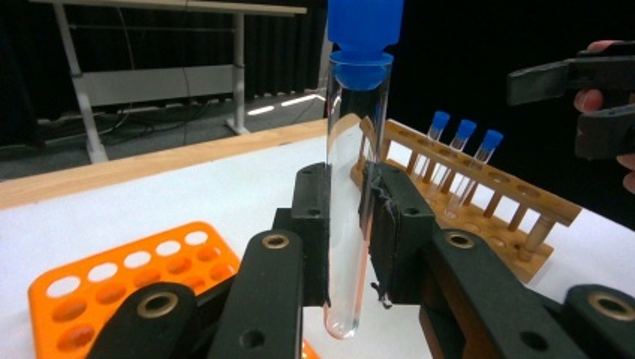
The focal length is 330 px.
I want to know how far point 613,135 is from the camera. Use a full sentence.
Looking through the camera, point 613,135 is about 159 millimetres away.
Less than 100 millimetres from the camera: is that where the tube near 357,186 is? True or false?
true
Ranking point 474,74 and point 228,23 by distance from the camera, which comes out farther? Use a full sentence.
Of the pair point 474,74 and point 228,23, the one farther out is point 228,23.
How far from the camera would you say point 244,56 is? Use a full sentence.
The depth of point 244,56 is 2270 millimetres.
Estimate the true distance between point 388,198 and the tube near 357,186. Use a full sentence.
In the real scene, point 388,198 and the tube near 357,186 are separated by 10 millimetres, point to point.
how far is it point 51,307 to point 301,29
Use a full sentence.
Point 51,307 and point 301,29 are 2576 millimetres apart.
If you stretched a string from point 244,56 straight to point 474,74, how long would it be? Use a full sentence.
The Euclidean distance from point 244,56 to point 474,74 measures 1677 millimetres.
